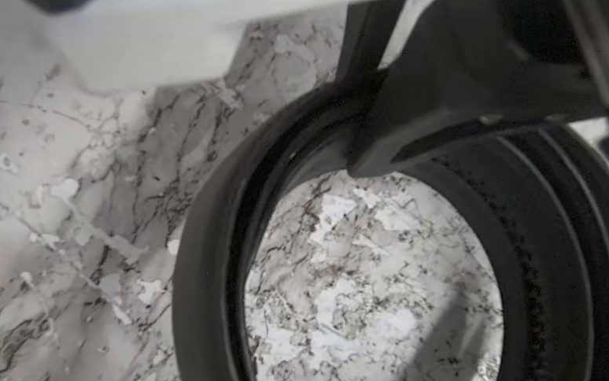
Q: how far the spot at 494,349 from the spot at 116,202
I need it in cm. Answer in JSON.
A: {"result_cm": 16}
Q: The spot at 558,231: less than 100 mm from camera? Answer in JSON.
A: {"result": false}
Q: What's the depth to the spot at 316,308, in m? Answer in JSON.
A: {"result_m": 0.21}
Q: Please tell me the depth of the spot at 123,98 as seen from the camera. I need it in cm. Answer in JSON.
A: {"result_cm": 22}
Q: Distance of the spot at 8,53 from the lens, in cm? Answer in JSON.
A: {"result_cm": 21}
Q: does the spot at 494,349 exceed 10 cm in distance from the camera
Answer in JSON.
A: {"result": true}
